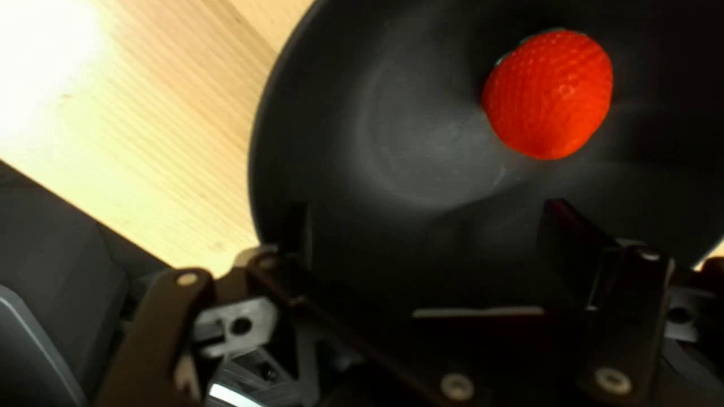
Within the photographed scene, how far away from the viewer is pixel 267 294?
102mm

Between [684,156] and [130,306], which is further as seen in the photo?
[130,306]

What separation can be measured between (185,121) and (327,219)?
7.5 cm

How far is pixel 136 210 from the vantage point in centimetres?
20.3

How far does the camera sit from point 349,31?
13.5cm

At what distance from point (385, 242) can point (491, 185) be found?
60 mm

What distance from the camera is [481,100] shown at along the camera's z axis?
6.95 inches

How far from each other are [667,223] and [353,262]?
131mm

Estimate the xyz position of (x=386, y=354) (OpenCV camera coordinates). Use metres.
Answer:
(0.004, 0.027, 0.074)

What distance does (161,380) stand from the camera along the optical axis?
73 millimetres

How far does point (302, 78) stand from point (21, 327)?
1068 millimetres

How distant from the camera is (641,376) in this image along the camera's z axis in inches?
2.69

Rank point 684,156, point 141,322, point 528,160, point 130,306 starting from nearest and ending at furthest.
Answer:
point 141,322 → point 684,156 → point 528,160 → point 130,306

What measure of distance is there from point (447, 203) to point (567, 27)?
0.090m

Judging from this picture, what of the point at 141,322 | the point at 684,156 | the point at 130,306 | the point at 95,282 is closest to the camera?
the point at 141,322

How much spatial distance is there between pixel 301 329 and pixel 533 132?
111 mm

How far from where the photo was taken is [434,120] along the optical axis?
183 mm

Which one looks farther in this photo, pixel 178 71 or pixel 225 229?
pixel 225 229

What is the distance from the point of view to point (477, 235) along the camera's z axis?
208 millimetres

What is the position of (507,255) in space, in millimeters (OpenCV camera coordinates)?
(70, 25, 203)

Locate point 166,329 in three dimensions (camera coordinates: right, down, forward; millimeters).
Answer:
(-41, 26, 85)

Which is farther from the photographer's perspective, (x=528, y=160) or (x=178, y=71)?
(x=528, y=160)

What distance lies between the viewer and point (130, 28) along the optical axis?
0.159 m
